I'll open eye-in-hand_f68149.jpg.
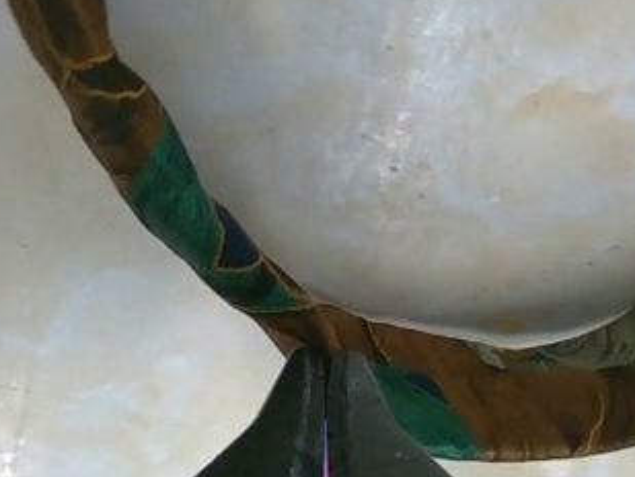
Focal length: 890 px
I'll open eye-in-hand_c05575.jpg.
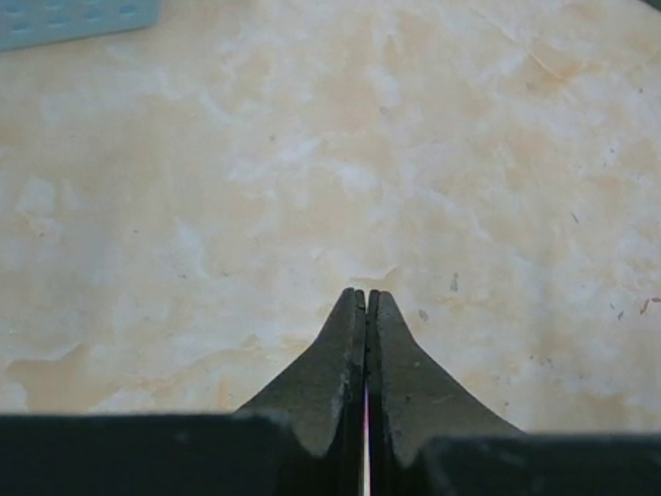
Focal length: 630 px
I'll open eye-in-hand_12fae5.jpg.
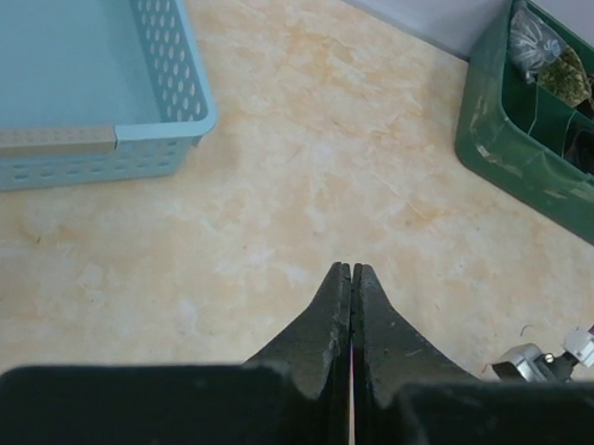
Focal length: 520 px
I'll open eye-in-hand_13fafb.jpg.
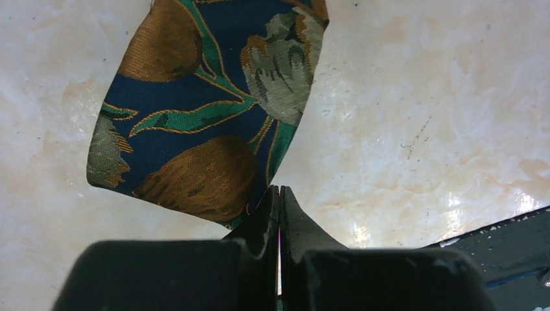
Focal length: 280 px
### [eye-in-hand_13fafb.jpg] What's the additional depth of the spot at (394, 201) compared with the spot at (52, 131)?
by 2.2 inches

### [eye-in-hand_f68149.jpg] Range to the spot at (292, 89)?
It's about 6.2 inches away.

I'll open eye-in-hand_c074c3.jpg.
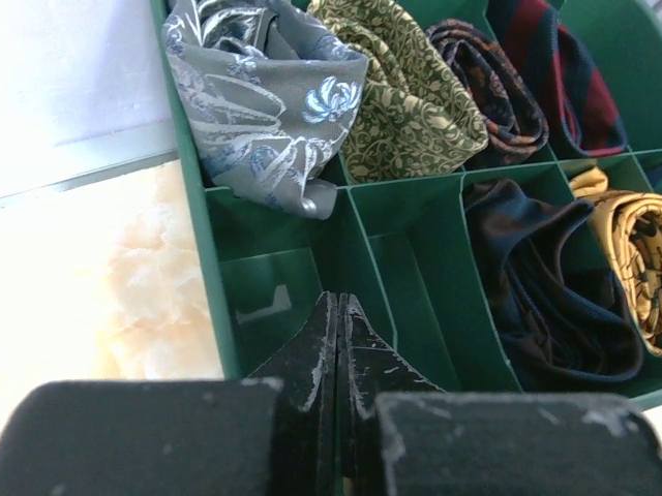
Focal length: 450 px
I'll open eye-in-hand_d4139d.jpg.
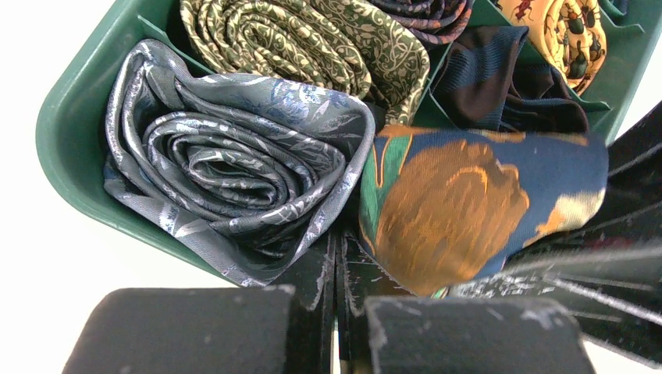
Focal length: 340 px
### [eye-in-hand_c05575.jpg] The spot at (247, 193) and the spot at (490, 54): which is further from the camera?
Farther: the spot at (490, 54)

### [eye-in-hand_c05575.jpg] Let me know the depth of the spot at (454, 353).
It's 12.6 inches away.

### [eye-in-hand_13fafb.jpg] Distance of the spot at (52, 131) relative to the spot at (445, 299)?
Looks like 7.4 inches.

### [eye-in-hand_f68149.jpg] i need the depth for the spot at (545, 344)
Approximately 7.9 inches.

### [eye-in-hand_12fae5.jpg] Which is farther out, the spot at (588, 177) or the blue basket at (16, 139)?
The spot at (588, 177) lies farther out.

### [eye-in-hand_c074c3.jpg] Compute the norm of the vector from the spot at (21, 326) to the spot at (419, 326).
About 7.0 inches.

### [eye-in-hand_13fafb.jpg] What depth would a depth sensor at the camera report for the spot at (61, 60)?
Around 5.5 inches.

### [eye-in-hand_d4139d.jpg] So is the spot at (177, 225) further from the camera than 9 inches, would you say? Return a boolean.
false

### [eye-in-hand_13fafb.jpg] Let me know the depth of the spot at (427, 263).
Close to 1.3 inches.

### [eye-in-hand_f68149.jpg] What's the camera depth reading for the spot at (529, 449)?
The camera is 7.0 inches from the spot at (529, 449).

